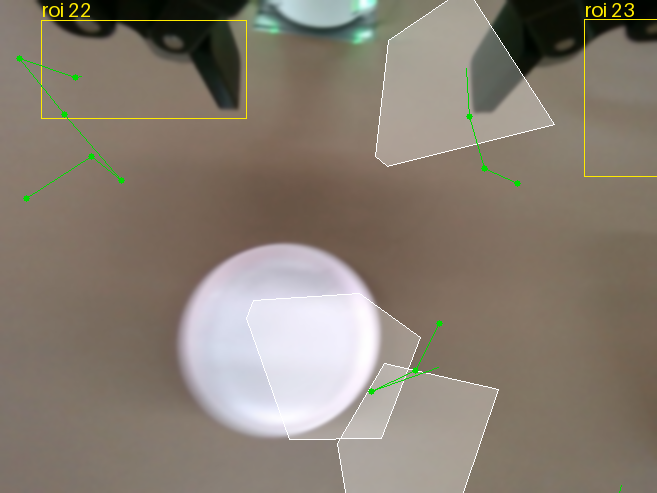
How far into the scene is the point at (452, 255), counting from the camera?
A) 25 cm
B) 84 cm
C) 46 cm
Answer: C
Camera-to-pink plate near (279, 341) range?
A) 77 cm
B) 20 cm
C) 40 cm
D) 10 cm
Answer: C
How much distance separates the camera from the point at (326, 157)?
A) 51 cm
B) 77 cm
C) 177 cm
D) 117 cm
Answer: A
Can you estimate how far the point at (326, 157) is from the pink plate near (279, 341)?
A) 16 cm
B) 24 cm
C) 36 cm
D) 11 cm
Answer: B
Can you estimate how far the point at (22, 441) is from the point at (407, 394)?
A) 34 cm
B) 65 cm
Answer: A
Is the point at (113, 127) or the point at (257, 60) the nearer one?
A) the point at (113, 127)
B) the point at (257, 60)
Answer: A
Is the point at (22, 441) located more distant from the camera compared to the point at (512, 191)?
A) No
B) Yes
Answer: A
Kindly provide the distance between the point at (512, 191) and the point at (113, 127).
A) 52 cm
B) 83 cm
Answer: A
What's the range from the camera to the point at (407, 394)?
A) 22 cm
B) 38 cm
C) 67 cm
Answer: B
